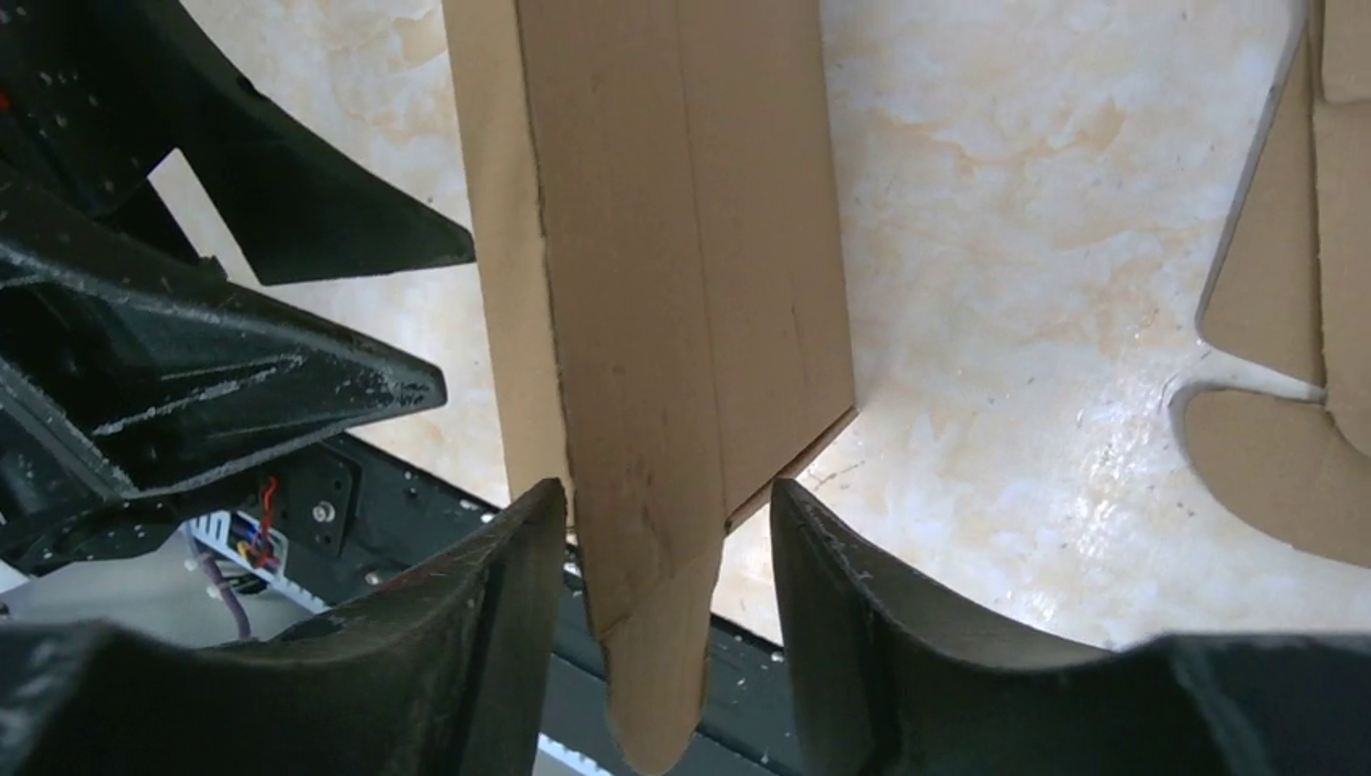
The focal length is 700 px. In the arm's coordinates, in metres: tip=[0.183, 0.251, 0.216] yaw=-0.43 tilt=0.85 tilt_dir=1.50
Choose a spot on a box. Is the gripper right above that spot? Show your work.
Box: at (644, 104)
Going straight down, the gripper lands at: (725, 457)
Error right in the picture ≈ -0.015 m
Error up in the picture ≈ 0.088 m
Picture right, in the arm's axes = (cos(yaw), sin(yaw)) = (cos(-0.43), sin(-0.43)) = (0.909, -0.417)
Picture up, in the arm's axes = (-sin(yaw), cos(yaw)) = (0.417, 0.909)
Move = error right × picture right + error up × picture up = -0.015 × (0.909, -0.417) + 0.088 × (0.417, 0.909) = (0.023, 0.086) m
Goal = tip + move = (0.183, 0.251) + (0.023, 0.086) = (0.206, 0.337) m
Length of the move = √(0.023² + 0.086²) = 0.089 m
Lined up (within 0.02 m)? 0.089 ≥ 0.02, so no
